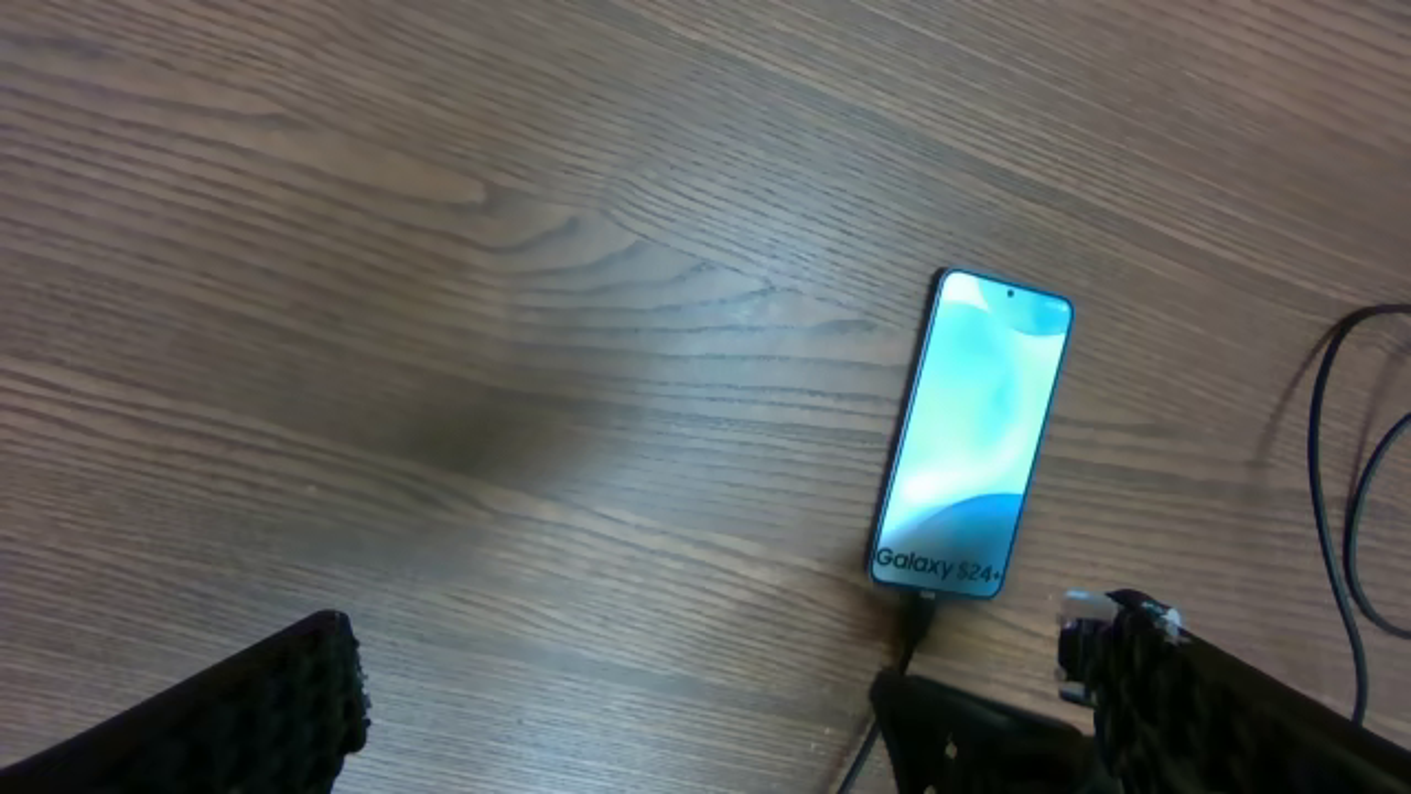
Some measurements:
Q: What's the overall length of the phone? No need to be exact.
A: 0.16 m
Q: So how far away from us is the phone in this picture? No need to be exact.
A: 0.35 m
